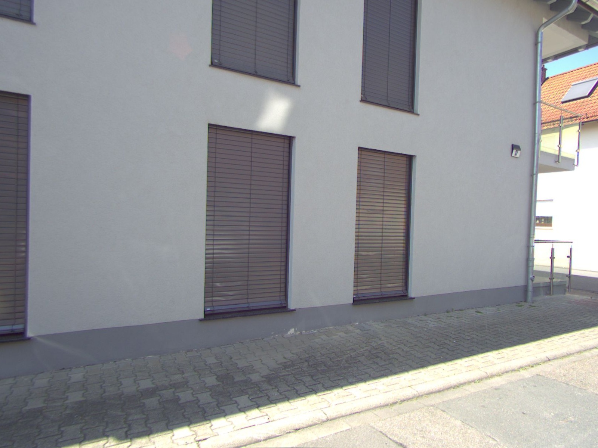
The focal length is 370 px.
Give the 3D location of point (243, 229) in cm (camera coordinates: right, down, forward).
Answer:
(-70, 6, 466)

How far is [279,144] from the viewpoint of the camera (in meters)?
4.87

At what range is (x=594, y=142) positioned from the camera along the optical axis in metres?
16.6

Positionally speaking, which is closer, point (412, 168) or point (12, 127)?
point (12, 127)

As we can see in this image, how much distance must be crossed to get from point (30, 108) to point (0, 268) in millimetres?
1473

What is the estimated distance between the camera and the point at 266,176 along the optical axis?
15.6 ft

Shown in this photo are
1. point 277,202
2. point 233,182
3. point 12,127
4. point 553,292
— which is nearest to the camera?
point 12,127

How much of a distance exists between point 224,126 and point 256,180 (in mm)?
756

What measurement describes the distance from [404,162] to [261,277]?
120 inches

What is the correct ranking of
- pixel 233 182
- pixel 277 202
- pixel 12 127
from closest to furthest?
pixel 12 127 → pixel 233 182 → pixel 277 202

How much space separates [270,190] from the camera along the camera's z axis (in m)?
4.83

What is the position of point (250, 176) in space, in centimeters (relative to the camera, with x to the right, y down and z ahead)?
(-62, -59, 468)

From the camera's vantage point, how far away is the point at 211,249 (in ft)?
14.6

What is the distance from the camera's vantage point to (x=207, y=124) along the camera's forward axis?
4447mm

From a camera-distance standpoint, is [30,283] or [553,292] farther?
[553,292]

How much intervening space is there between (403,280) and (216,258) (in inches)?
125

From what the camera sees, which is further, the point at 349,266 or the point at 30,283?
the point at 349,266

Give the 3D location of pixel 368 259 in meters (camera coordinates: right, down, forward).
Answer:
(1.07, 0.53, 5.72)

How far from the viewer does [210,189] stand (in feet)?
14.5

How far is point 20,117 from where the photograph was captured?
136 inches

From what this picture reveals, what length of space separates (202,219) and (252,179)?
82 centimetres

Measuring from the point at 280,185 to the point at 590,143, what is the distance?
59.2ft

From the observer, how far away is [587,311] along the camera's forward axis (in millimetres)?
6706
